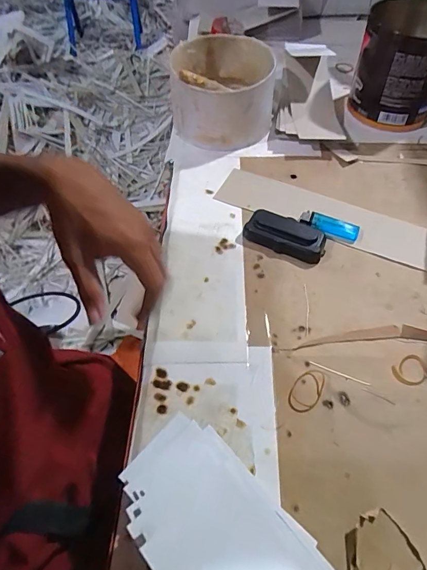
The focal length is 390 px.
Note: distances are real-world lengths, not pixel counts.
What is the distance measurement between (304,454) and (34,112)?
5.496ft

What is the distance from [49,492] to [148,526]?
0.151m

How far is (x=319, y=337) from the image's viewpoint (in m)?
0.440

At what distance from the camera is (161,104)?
1723 millimetres

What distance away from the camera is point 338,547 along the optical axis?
337mm

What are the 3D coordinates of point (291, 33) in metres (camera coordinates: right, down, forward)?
(0.178, -0.568, 0.840)

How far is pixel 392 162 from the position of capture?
1.983 ft

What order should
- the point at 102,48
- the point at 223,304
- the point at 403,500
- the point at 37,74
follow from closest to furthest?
the point at 403,500 < the point at 223,304 < the point at 37,74 < the point at 102,48

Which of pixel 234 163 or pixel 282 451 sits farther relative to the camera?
pixel 234 163

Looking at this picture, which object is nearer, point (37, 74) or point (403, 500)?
point (403, 500)

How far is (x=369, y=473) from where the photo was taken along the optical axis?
36.5 cm

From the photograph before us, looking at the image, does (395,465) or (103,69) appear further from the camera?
(103,69)

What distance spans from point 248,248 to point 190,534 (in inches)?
12.88

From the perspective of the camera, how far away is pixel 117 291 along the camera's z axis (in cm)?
127.8

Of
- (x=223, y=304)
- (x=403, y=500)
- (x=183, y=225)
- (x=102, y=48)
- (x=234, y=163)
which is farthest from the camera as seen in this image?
(x=102, y=48)

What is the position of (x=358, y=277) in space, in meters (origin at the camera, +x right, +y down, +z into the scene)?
(0.186, -0.010, 0.490)

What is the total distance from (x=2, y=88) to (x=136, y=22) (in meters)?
0.910

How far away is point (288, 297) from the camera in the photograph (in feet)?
1.549

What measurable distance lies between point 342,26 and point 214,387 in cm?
92.5

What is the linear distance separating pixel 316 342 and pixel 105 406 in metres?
0.262

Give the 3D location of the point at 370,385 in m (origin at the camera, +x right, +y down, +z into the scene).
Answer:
(0.167, 0.106, 0.413)

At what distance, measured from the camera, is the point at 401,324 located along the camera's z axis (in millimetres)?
444

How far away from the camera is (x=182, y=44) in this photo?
24.78 inches
